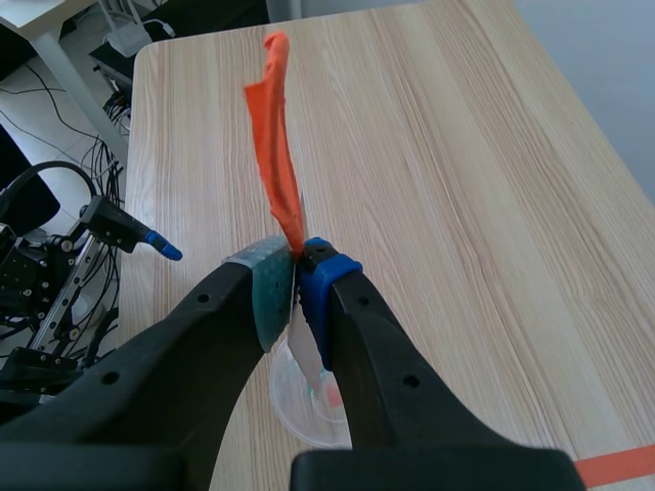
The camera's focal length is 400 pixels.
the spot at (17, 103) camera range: 166.5 cm
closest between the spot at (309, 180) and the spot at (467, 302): the spot at (467, 302)
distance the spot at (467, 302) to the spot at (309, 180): 23.0 cm
